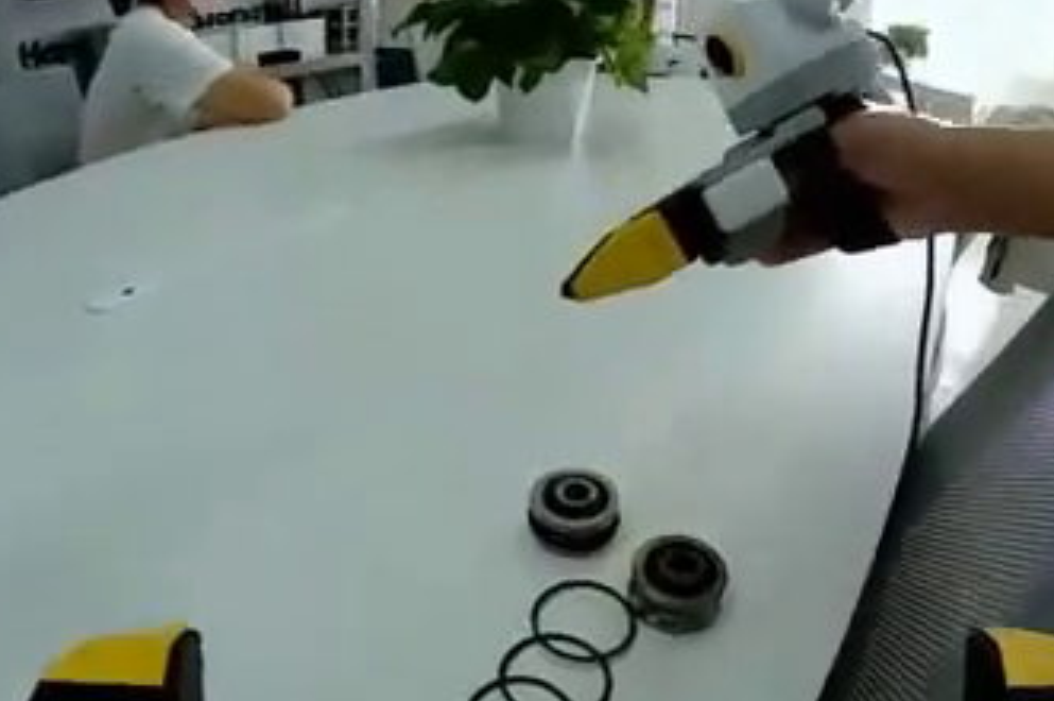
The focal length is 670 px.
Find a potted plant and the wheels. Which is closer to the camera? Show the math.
Potted plant: pixel (523, 33), depth ~ 86.3 cm
Wheels: pixel (577, 511), depth ~ 29.8 cm
Comparison: 29.8 < 86.3
Closer: wheels
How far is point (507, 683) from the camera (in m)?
0.23
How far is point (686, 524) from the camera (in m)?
0.32
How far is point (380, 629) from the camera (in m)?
0.25
